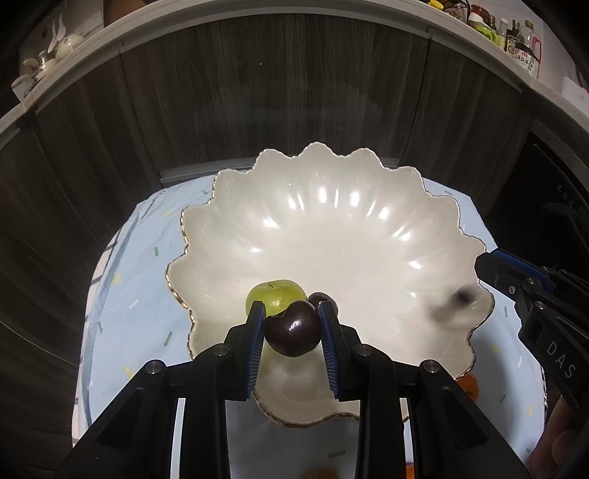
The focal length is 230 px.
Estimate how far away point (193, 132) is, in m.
0.385
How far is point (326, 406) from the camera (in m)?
0.113
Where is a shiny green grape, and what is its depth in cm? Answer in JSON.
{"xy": [274, 294], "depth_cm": 15.6}
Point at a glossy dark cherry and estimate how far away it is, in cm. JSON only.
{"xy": [293, 330], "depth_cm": 10.0}
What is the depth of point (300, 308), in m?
0.107
